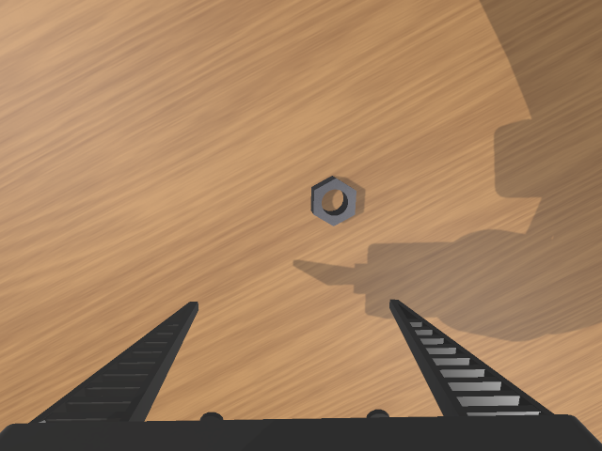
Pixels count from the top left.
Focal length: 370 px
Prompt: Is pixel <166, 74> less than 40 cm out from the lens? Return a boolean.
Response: true

